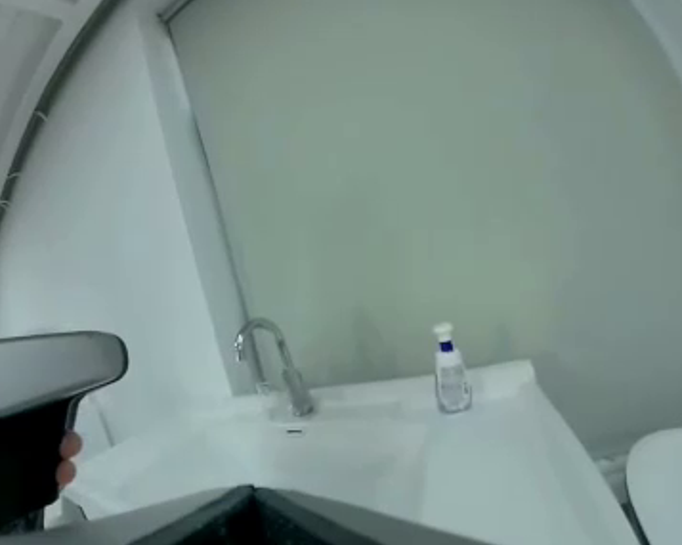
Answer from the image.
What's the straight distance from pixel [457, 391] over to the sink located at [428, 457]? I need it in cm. 14.2
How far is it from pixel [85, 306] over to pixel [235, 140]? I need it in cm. 105.5
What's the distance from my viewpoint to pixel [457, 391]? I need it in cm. 49.8
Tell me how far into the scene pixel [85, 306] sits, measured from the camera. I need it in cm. 105.0
